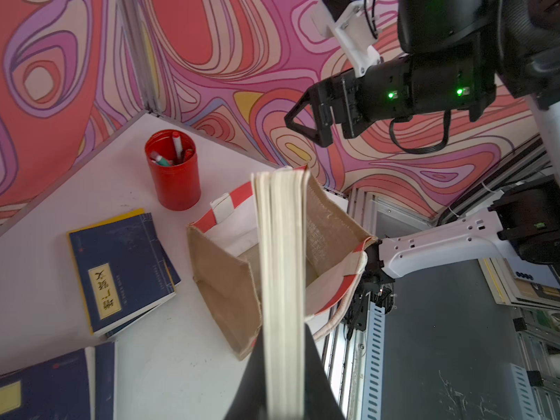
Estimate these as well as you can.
Question: how far away is the surface at column 483, row 339 from the surface at column 328, row 47
[millimeters]
Answer: approximately 765 mm

Question: Which lies at the greater depth: the surface at column 328, row 47 or the surface at column 253, row 98?
Answer: the surface at column 253, row 98

Question: Which of these two is further from the camera: the surface at column 483, row 339, the surface at column 437, row 108?
Answer: the surface at column 483, row 339

Question: Tell me how far into the scene the surface at column 285, row 183 sits, measured from the camera. [millimeters]
Answer: approximately 61 mm

Question: Looking at this photo, is the surface at column 424, row 84 or the surface at column 175, row 402 farther from where the picture was taken?
Answer: the surface at column 175, row 402

Question: How much distance lies between the surface at column 253, row 98 and the surface at column 285, row 183, point to point (millimeters)?
Answer: approximately 681 mm

